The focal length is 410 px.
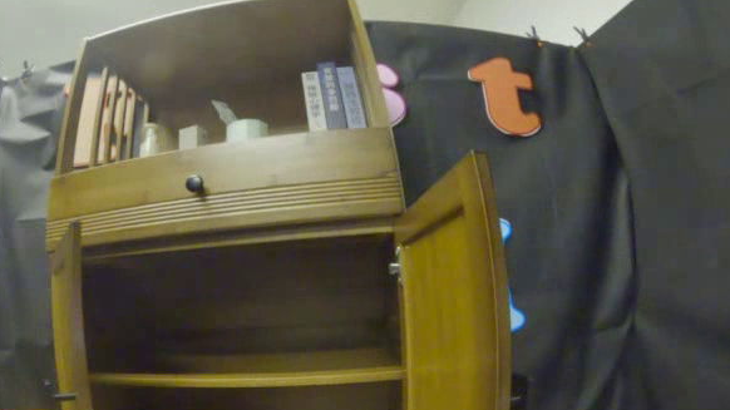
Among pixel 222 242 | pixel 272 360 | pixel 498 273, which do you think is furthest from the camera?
pixel 272 360

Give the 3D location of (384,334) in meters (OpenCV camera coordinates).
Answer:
(0.049, 0.313, 0.828)

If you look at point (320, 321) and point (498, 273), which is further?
point (320, 321)

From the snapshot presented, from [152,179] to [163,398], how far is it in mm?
635

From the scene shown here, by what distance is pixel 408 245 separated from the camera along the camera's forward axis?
473mm

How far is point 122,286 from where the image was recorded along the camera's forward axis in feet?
2.296

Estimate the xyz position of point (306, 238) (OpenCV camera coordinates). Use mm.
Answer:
(-76, 50, 521)

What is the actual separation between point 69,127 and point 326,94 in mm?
501

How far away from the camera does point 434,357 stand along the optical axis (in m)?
0.372

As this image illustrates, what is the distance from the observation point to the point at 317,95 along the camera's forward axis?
31.45 inches

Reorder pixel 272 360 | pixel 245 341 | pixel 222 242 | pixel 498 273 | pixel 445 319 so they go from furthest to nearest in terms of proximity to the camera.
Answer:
pixel 245 341
pixel 272 360
pixel 222 242
pixel 445 319
pixel 498 273

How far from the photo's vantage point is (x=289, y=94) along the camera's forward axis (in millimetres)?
972

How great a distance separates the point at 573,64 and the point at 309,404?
134.3 cm

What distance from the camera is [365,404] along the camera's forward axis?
2.606 feet

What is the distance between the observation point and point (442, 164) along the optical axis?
964mm

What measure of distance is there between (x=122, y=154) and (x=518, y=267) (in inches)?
39.13

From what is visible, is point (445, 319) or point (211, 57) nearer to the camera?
point (445, 319)

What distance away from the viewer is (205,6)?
0.693m

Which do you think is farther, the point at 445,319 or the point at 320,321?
the point at 320,321

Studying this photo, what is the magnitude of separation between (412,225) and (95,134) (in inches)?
26.42

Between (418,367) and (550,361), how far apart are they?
567 mm

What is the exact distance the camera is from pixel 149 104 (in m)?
0.958

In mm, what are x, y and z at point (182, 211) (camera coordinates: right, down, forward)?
(-242, 3, 497)
